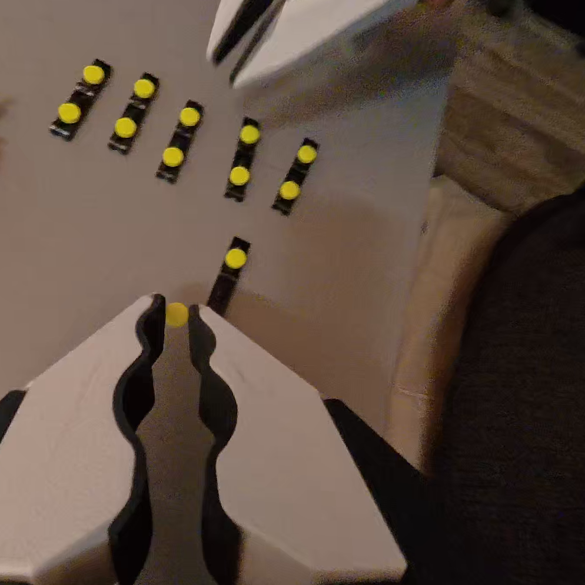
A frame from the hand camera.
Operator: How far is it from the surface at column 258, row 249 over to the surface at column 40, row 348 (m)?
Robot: 0.102
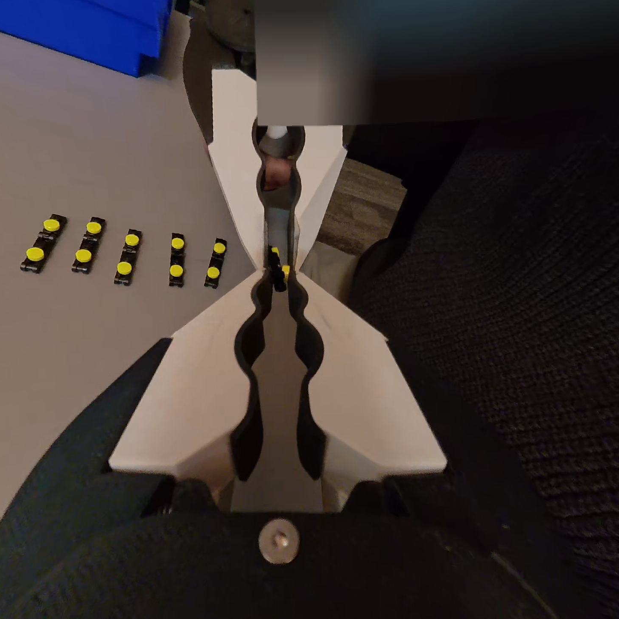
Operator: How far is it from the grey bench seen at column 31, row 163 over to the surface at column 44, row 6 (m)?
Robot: 0.167
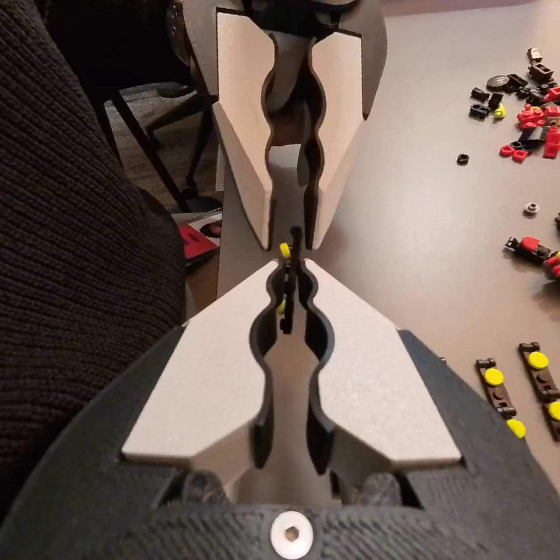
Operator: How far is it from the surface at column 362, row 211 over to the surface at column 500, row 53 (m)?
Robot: 0.216
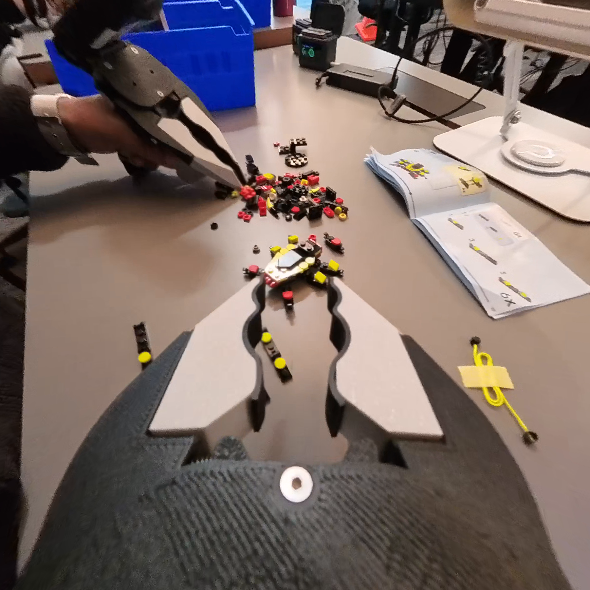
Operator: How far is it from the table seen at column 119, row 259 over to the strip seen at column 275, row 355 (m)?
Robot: 0.192
